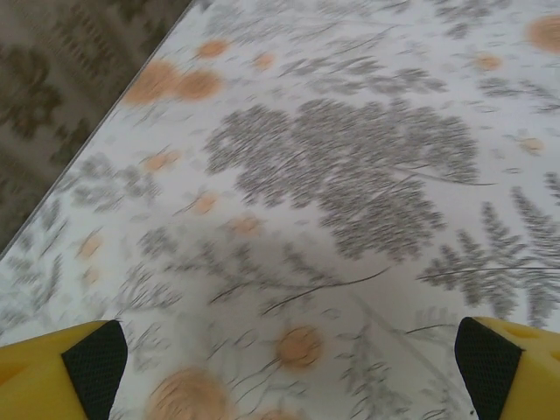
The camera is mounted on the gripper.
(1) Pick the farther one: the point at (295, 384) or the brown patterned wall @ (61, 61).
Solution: brown patterned wall @ (61, 61)
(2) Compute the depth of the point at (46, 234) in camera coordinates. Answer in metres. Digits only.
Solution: 0.199
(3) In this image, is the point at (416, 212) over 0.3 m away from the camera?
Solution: Nope.
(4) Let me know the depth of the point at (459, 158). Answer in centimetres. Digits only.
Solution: 18.3
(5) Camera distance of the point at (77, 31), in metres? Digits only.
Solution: 0.265
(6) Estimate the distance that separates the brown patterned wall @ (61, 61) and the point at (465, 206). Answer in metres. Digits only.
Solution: 0.299
